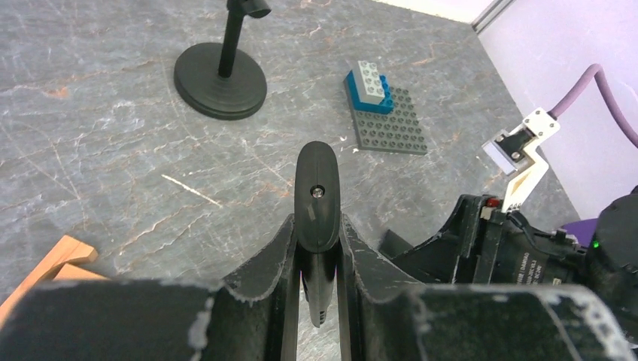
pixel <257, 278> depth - 8.0 cm
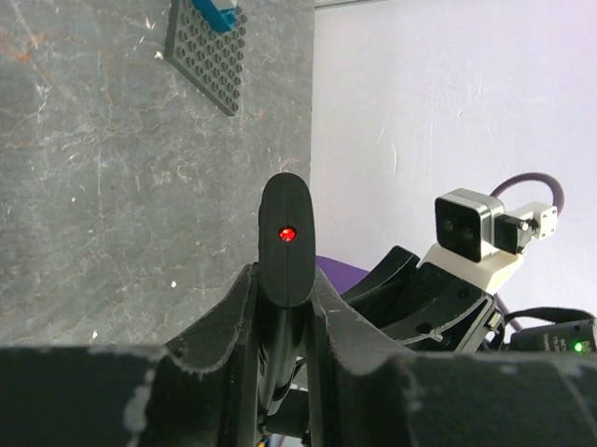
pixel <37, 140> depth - 23.4 cm
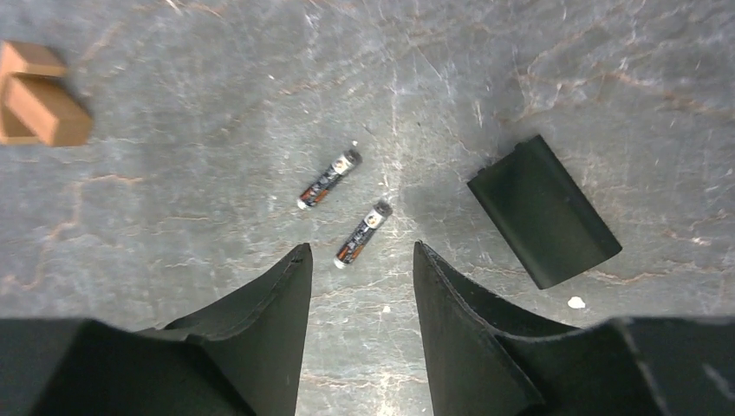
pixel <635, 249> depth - 16.5 cm
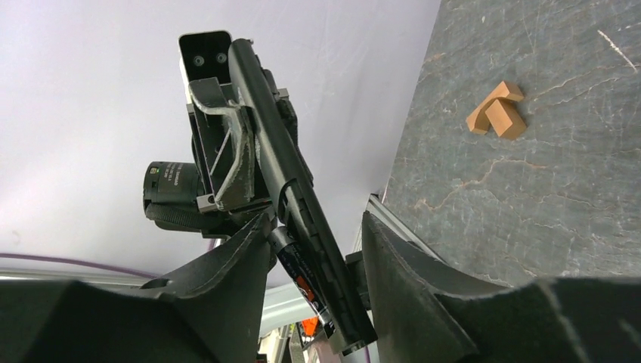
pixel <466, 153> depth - 50.3 cm
